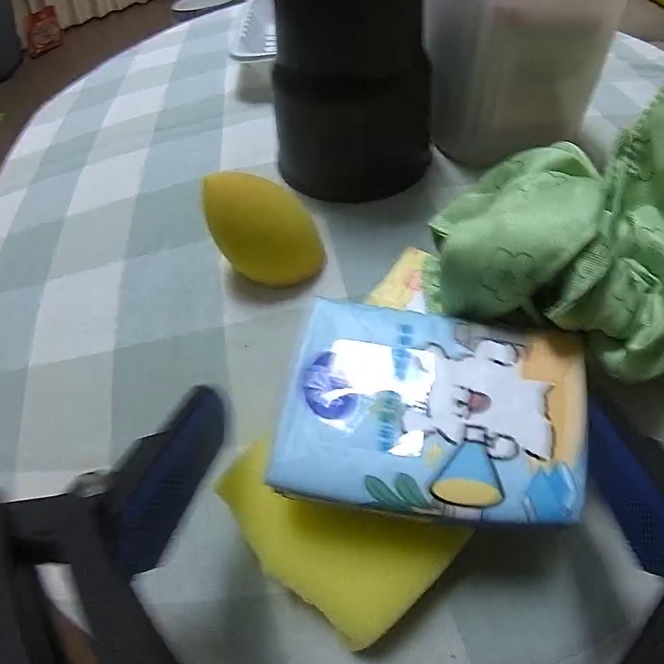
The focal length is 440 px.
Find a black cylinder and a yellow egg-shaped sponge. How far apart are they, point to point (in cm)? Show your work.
Black cylinder: at (351, 72), depth ≈ 17.0 cm
Yellow egg-shaped sponge: at (261, 230), depth ≈ 16.1 cm
Offset across the image ≈ 7.4 cm
Depth offset = 17.0 - 16.1 = 0.9 cm
Straight-line distance = √(offset across the image² + depth offset²) = √(7.4² + 0.9²) = 7.5 cm
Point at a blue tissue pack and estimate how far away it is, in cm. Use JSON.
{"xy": [437, 421], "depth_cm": 9.5}
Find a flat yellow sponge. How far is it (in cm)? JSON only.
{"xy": [344, 557], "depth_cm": 9.5}
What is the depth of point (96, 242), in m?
0.195
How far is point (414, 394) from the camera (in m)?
0.099
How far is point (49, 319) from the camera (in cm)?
16.4
